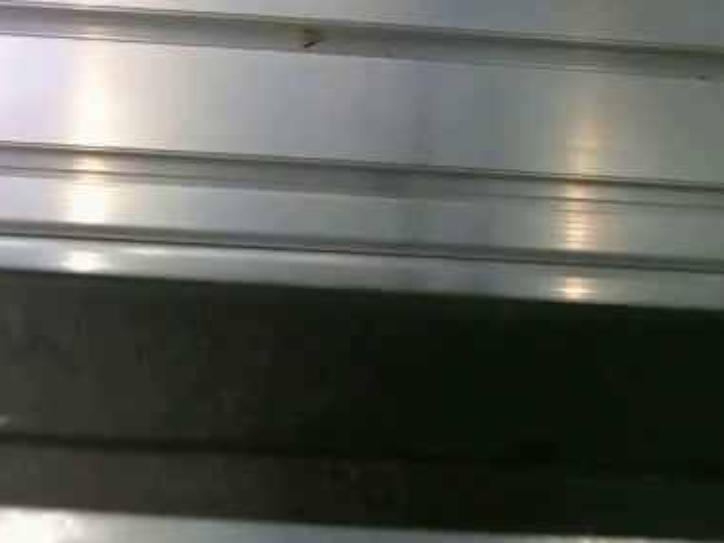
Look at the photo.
What's the distance between the spot at (216, 218) and the spot at (155, 255)? Answer in cm. Answer: 2.0
Looking at this photo, what's the depth of the spot at (166, 243)? Answer in cm. Answer: 21.5
distance the spot at (51, 160) and the spot at (245, 208)
Answer in cm. Answer: 5.7
Please report the distance between the lens and the spot at (155, 255). Answer in cm. Answer: 21.3
camera to the spot at (466, 199) distance pls
Answer in cm. Answer: 22.4
Range to the spot at (245, 208)? Answer in cm. Answer: 21.7
How far from the camera would you say the spot at (216, 218) is? Answer in cm. Answer: 21.6
